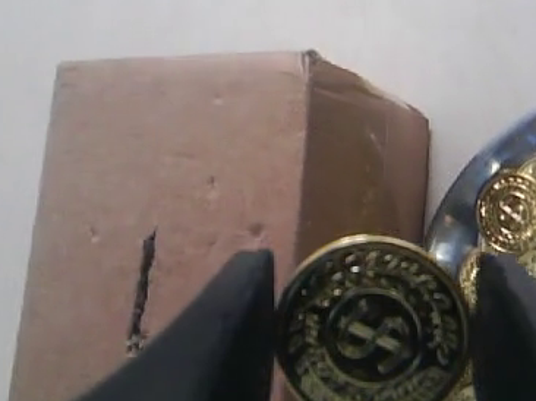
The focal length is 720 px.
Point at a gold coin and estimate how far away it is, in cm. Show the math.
Pixel: (374, 332)
Edges: (277, 332), (469, 332)
Span in pixels = 469 - 277 = 192 px
Actual span ≈ 3.0 cm
Distance from the camera = focal length × actual span / span in pixels = 720 × 3.0 / 192 = 11.2 cm
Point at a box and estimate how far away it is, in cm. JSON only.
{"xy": [173, 190], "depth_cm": 27.5}
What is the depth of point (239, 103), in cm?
26.7
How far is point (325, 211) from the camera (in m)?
0.261
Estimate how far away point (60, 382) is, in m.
0.284
